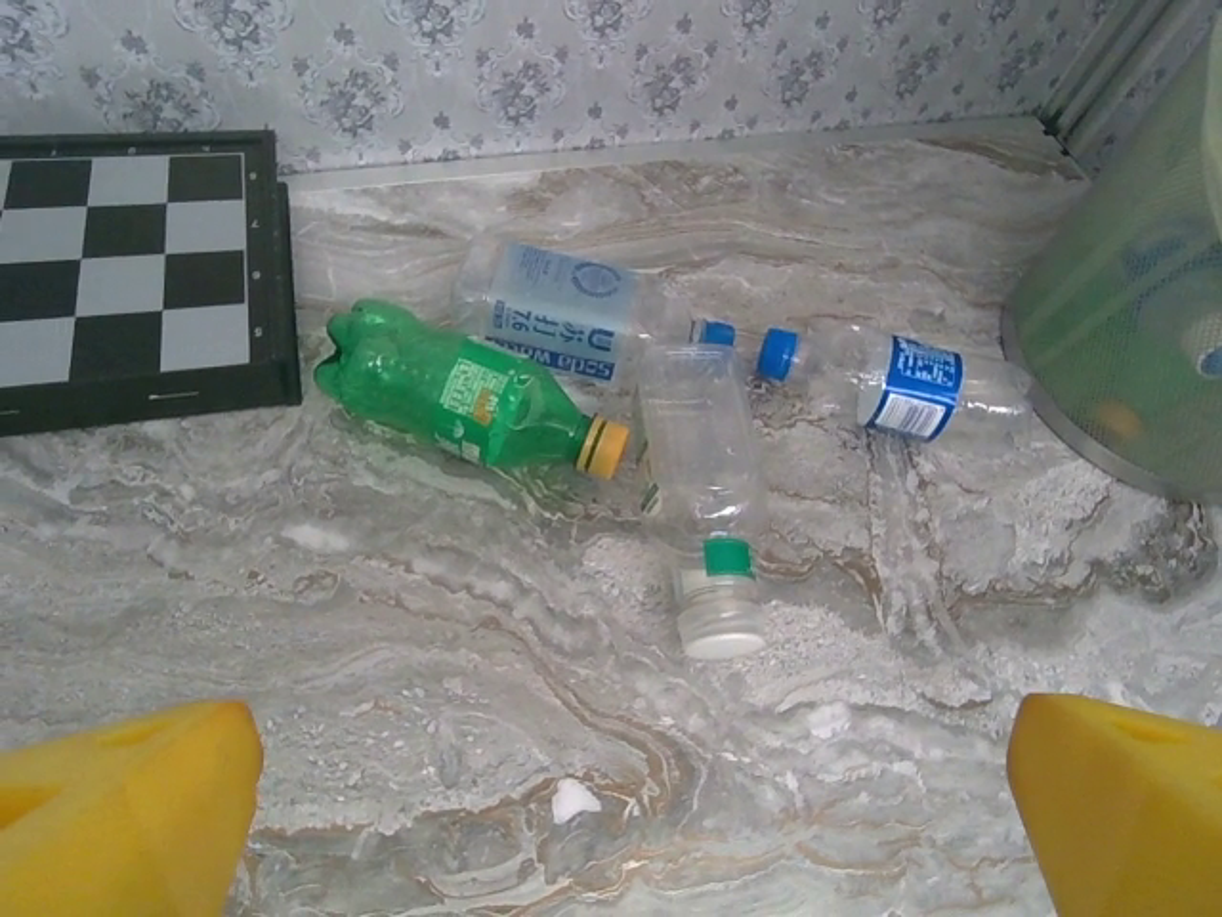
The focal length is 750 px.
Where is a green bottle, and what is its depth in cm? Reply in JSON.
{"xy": [449, 388], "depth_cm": 36.9}
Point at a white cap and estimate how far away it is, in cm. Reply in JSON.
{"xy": [722, 633], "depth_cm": 34.1}
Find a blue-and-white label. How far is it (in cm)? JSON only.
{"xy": [564, 316], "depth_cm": 40.9}
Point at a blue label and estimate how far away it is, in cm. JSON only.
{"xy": [917, 383], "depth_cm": 42.7}
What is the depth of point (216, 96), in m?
0.47
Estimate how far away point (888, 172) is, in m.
0.61
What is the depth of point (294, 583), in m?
0.36
